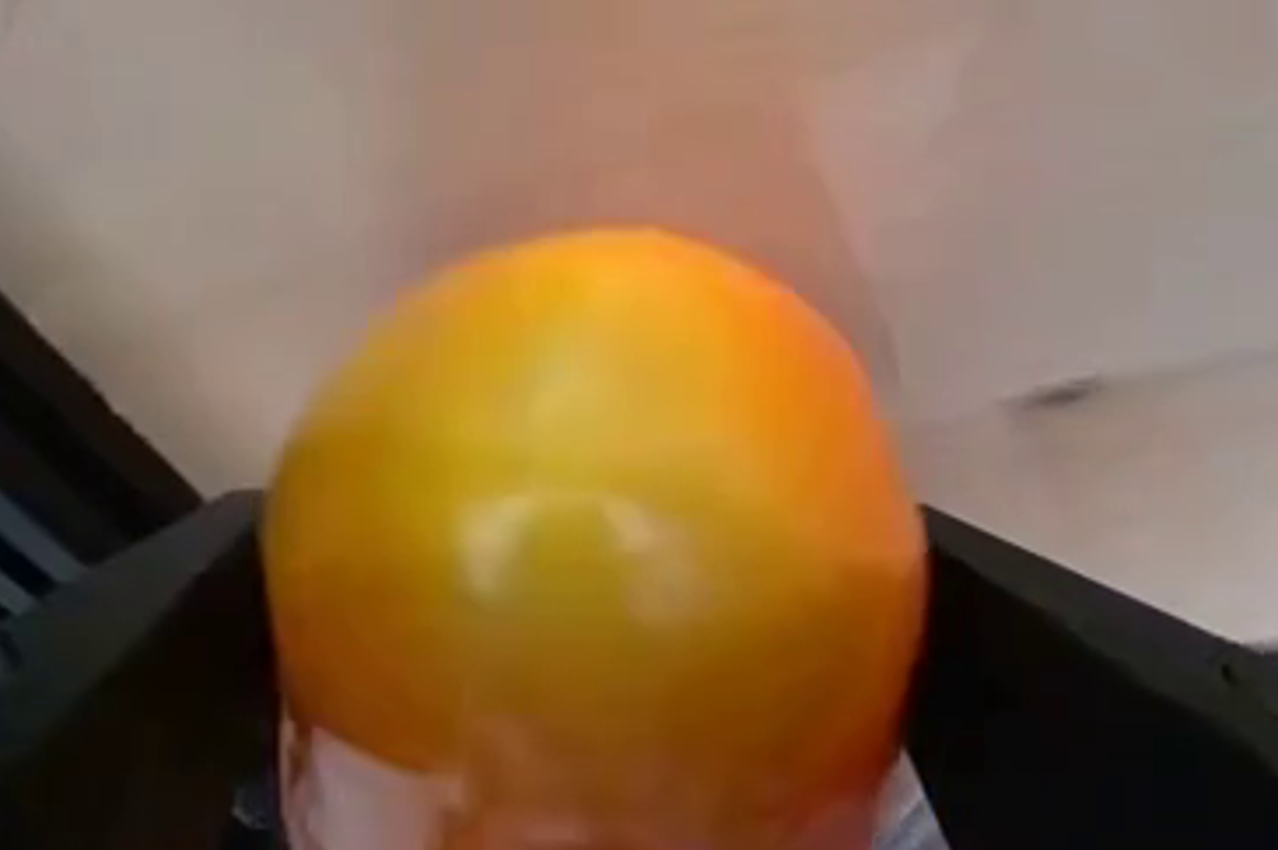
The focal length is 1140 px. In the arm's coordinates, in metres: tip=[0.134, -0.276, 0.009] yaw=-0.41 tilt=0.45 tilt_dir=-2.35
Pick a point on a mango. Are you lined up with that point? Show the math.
Mango: at (586, 519)
Spot straight below the gripper: (592, 549)
Gap right in the image ≈ 0.000 m
Gap up in the image ≈ 0.024 m
Image right, in the arm's axes = (cos(yaw), sin(yaw)) = (cos(-0.41), sin(-0.41)) = (0.917, -0.399)
Image up, in the arm's axes = (-sin(yaw), cos(yaw)) = (0.399, 0.917)
Move = gap right · image right + gap up · image up = 0.000 · (0.917, -0.399) + 0.024 · (0.399, 0.917) = (0.010, 0.022) m
Target = tip + move = (0.134, -0.276) + (0.010, 0.022) = (0.144, -0.254) m
Distance to move = √(0.010² + 0.022²) = 0.024 m
Lined up (within 0.02 m)? 0.024 ≥ 0.02, so no
